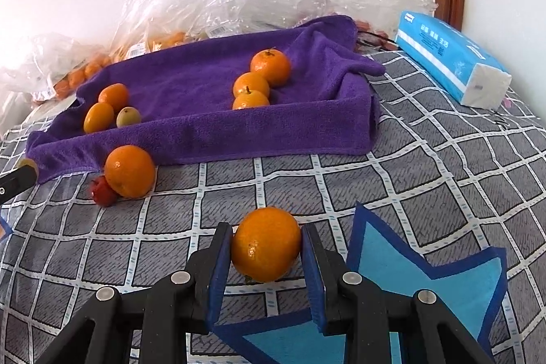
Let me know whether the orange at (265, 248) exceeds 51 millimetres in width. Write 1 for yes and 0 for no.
0
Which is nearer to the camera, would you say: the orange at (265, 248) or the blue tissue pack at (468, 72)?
The orange.
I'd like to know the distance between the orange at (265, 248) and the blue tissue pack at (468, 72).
Around 9.9 inches.
